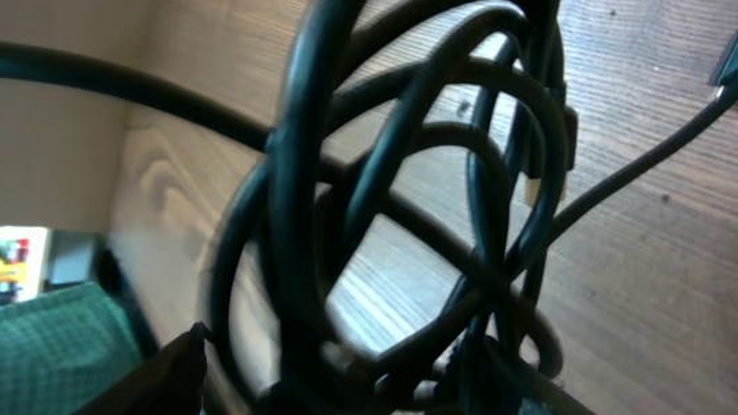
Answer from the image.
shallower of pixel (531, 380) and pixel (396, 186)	pixel (531, 380)
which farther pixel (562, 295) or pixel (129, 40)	pixel (129, 40)
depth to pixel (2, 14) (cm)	54
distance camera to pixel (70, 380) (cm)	75
